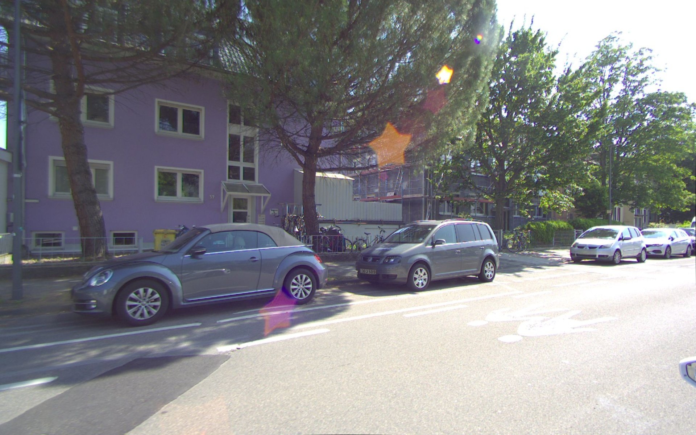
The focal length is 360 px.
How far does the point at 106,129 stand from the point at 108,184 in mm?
2033

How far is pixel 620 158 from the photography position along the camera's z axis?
31484 millimetres

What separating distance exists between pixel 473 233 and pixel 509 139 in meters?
11.2

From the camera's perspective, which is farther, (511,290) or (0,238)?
(0,238)

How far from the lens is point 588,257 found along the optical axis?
15012 millimetres

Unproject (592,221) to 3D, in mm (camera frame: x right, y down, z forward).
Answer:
(16315, 83, 24081)

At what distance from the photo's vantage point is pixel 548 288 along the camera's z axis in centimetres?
804

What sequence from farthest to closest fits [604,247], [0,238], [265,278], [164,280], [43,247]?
[604,247] > [43,247] > [0,238] > [265,278] > [164,280]

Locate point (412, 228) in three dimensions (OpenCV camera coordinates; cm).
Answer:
(179, 24, 1030)

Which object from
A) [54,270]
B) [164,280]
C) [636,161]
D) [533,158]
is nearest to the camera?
[164,280]

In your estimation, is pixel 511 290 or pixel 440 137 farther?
pixel 440 137

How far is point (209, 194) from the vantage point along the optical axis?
16.1 metres

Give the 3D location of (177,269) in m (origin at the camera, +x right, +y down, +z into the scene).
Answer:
(-2.66, 0.73, 5.48)

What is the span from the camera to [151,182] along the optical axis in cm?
1479

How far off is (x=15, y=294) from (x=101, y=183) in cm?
891

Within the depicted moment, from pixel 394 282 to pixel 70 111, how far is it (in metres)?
9.96

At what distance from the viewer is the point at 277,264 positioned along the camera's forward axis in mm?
6355

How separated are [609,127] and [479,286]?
30.7 m

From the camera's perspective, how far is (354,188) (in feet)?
96.6

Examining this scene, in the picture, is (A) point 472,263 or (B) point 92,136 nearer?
(A) point 472,263

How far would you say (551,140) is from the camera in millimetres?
17328

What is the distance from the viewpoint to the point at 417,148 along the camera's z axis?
12186 mm

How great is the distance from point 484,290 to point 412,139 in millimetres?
7121
